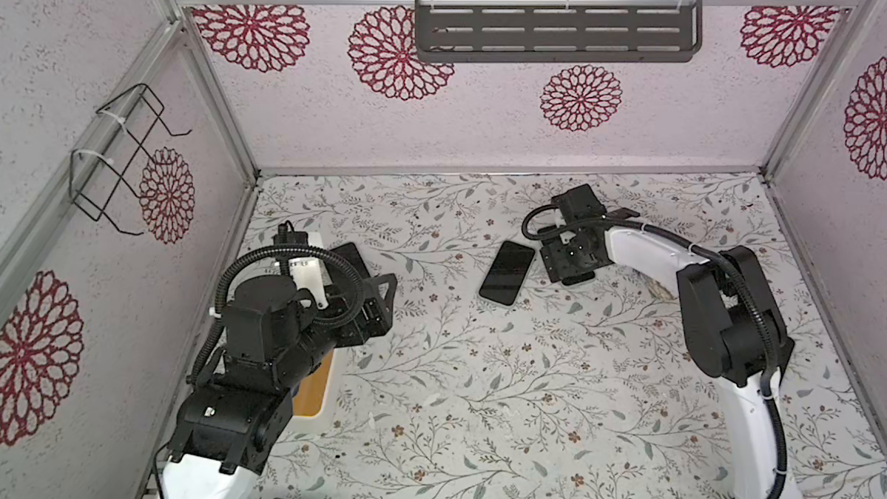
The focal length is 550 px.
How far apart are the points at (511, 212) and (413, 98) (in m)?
0.312
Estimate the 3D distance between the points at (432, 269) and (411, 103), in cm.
34.8
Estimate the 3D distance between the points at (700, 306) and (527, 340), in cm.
42.8
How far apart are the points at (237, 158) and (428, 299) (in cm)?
55.3
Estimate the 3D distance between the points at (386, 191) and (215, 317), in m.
0.717
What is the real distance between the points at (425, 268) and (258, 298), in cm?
57.0
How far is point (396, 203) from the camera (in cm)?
118.5
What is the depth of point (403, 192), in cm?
119.9
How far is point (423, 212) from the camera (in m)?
1.168
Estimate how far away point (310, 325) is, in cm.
59.6
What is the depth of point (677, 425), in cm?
88.3
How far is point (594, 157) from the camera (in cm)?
127.4
